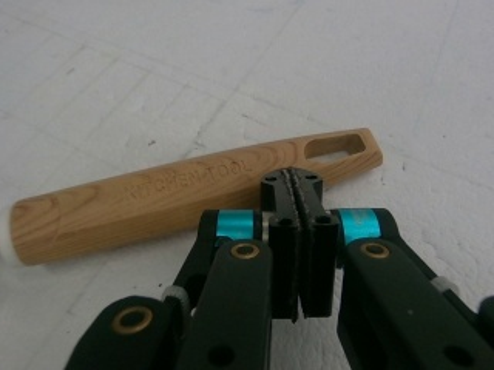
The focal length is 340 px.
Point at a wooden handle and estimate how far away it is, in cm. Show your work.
Position in the image: (190, 191)
Endpoints: (0, 240), (380, 148)
Size in the image = √((380 − 0)² + (240 − 148)²) = 391 px
True size ≈ 12.3 cm
Distance = focal length × true size / size in the image = 340 × 12.3 / 391 = 10.7 cm
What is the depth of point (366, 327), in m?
0.06
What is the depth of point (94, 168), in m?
0.12
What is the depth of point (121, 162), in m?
0.12
